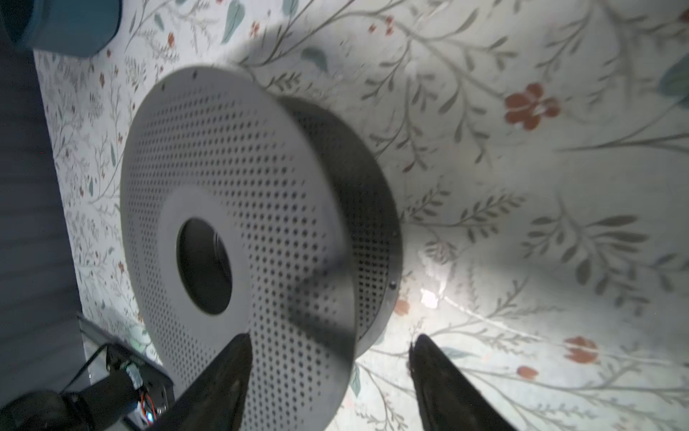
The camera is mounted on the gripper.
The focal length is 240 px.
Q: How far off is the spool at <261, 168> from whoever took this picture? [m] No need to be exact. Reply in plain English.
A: 0.10m.
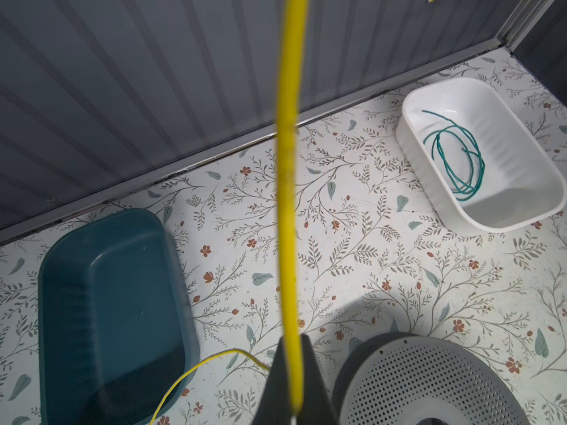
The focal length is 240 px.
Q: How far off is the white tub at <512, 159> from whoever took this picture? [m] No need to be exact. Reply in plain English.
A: 0.37m.
